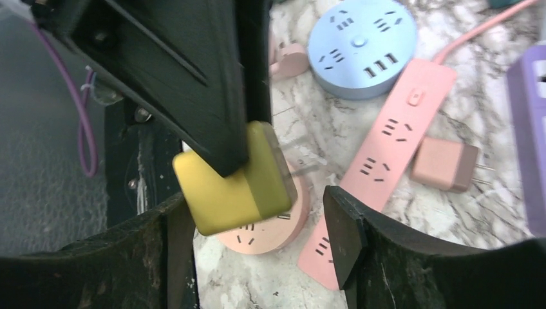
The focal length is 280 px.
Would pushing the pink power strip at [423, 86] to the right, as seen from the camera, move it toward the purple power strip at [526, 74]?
Yes
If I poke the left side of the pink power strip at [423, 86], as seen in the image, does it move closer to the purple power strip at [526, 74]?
Yes
